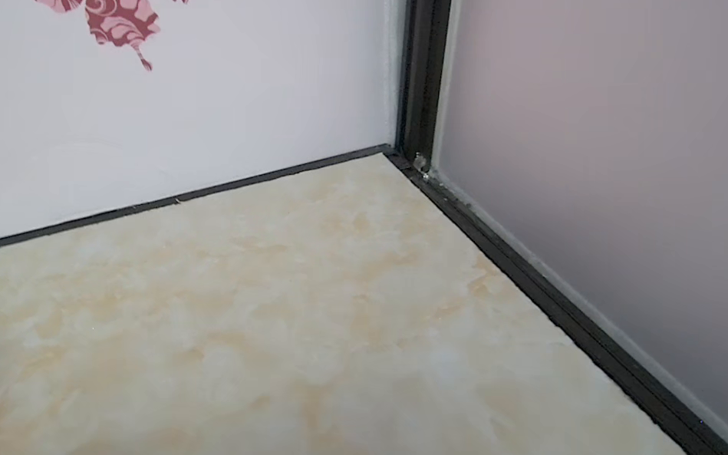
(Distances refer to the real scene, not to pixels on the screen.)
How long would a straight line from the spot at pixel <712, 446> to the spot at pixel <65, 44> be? 0.523 meters or so.
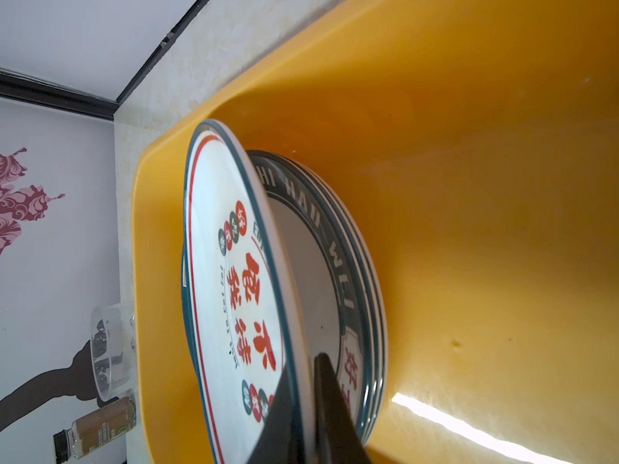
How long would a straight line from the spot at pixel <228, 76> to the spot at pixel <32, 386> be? 0.641 meters or so.
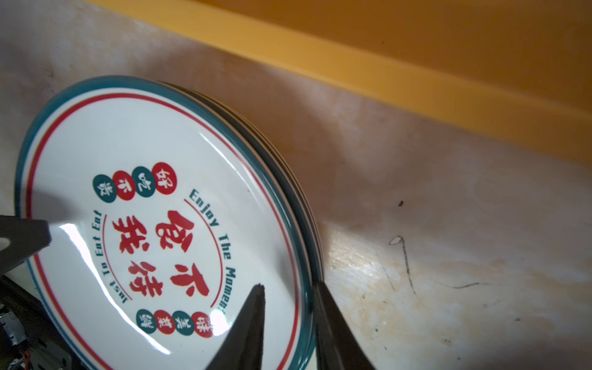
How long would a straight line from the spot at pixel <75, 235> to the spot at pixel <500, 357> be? 0.275 meters or so.
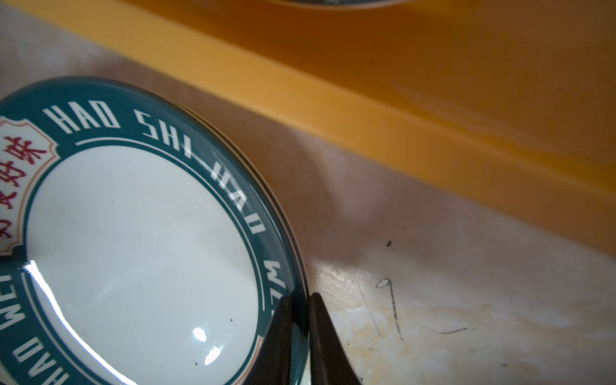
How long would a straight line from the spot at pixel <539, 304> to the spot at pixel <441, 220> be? 0.059 meters or so.
